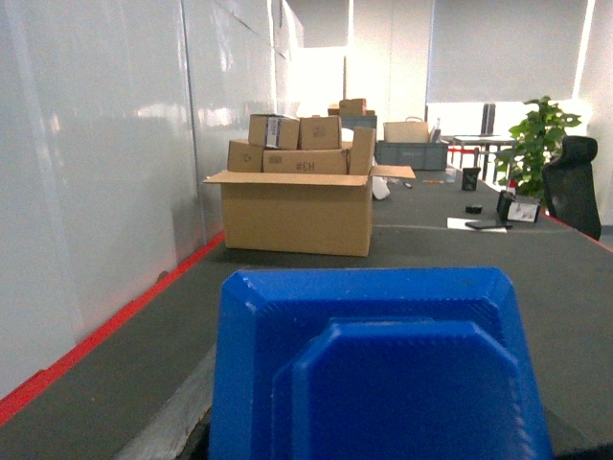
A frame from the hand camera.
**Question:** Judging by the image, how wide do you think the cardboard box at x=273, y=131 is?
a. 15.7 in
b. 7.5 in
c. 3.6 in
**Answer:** c. 3.6 in

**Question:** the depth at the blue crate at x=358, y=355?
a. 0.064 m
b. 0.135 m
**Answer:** a. 0.064 m

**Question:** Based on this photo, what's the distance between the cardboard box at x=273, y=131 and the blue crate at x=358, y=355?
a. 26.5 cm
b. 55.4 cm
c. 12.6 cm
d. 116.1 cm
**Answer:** d. 116.1 cm

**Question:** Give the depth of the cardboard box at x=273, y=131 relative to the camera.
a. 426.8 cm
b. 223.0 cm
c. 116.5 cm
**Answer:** c. 116.5 cm

